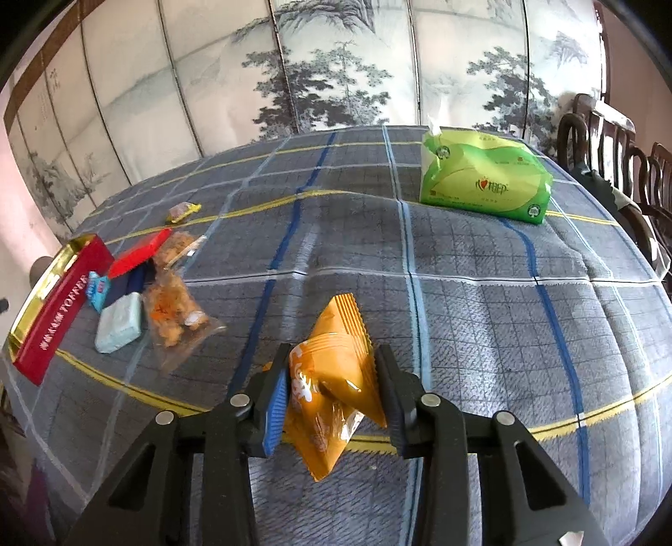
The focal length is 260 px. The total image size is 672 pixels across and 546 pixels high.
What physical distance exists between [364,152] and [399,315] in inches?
11.90

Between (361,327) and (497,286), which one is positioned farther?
(497,286)

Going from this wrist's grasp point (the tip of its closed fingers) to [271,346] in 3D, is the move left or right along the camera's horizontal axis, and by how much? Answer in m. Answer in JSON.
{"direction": "left", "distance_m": 0.039}

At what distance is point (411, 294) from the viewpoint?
0.16 metres

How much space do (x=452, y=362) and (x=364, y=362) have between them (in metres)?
0.06

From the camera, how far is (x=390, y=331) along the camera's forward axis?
14.8cm

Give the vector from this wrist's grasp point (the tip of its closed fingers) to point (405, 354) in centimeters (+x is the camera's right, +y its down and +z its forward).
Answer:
(3.8, 0.2, 0.7)

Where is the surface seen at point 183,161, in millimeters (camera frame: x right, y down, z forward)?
(-737, -602, 993)

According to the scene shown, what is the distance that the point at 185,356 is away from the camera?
152 mm

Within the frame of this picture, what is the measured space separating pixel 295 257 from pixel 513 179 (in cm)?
21.0

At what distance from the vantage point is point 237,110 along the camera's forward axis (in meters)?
0.83

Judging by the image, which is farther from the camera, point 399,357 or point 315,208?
point 315,208

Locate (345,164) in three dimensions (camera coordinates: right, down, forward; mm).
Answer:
(14, -168, 333)

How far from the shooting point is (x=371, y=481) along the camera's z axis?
0.09 metres

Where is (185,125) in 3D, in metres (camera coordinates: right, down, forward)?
(-0.683, -0.726, 0.863)

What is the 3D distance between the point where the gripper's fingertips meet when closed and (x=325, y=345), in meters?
0.03

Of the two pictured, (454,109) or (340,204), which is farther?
(454,109)

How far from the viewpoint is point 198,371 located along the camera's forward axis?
0.14 metres

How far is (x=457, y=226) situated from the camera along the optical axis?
185mm

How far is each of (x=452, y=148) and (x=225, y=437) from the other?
26.4 cm

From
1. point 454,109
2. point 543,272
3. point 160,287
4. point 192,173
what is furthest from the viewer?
point 454,109

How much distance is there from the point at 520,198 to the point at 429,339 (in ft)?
0.55

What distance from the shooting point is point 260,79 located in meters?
0.72

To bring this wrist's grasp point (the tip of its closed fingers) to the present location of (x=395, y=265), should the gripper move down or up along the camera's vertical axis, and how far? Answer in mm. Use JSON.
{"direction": "up", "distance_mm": 50}

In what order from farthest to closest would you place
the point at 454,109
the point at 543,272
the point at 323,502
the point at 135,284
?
the point at 454,109
the point at 135,284
the point at 543,272
the point at 323,502

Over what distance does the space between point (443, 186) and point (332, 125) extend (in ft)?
2.82

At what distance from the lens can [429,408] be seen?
6.9cm
